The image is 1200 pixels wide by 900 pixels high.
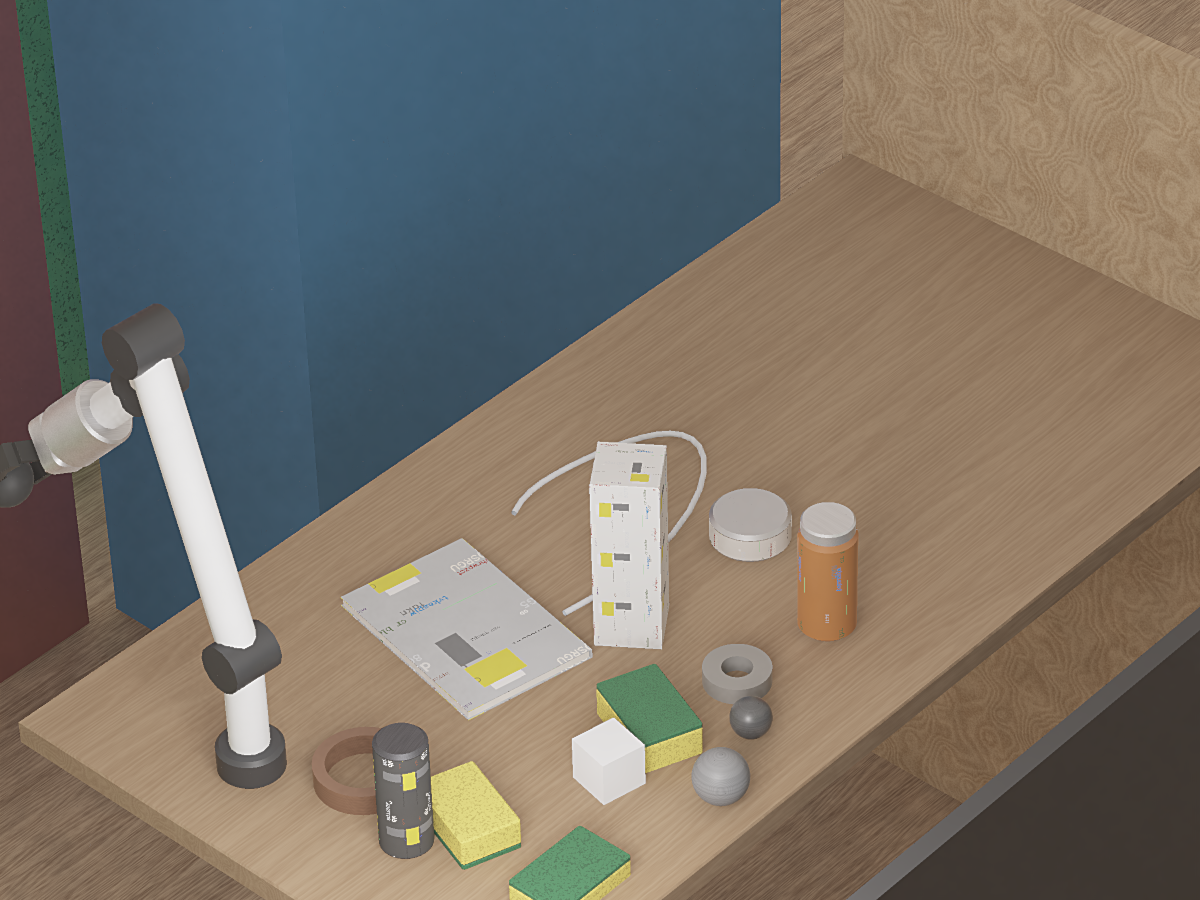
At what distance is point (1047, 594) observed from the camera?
4.70m

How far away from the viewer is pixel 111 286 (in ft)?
18.74

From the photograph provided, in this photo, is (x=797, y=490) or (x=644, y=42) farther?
(x=644, y=42)

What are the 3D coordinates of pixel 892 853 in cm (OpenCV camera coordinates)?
(36.0, 49.7, 569.7)

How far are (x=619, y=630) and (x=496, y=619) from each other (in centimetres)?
12.9

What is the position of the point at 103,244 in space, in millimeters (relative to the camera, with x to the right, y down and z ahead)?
(-609, -252, 5679)

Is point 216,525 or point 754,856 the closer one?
point 216,525

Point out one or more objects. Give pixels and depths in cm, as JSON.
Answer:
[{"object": "can", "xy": [750, 525], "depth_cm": 473.5}]

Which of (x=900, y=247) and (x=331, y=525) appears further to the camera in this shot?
(x=900, y=247)

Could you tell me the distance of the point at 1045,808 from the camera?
4.24 m

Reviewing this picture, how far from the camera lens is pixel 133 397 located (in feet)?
14.60

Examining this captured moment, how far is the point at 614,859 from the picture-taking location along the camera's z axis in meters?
4.36

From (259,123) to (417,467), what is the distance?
0.63 meters

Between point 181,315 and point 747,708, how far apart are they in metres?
1.37

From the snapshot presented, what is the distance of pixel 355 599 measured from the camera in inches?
184.75

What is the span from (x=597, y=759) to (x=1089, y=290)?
3.198ft

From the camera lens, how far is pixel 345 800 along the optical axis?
4449mm

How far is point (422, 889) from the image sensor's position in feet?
14.36
